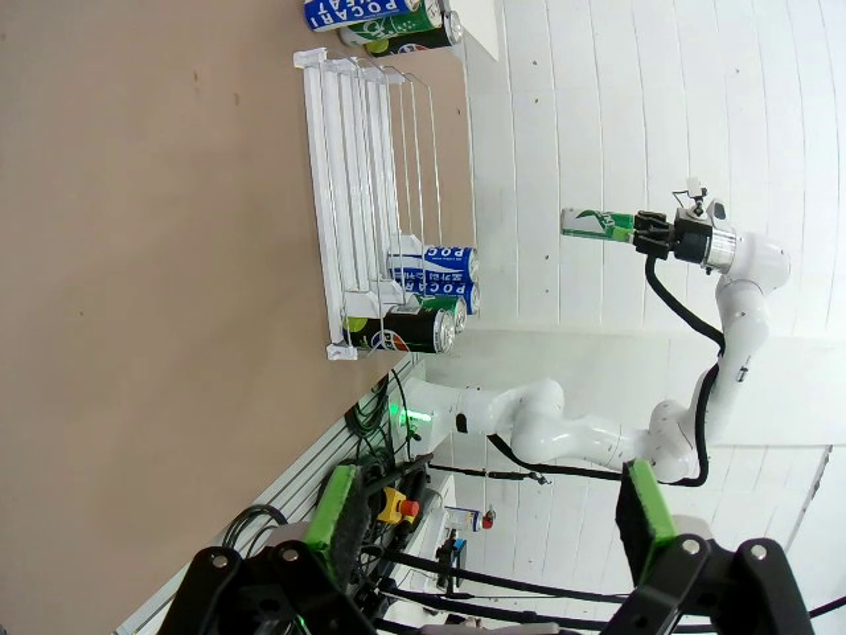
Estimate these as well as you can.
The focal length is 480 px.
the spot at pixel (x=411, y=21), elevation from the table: 106 millimetres
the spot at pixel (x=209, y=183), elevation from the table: 0 millimetres
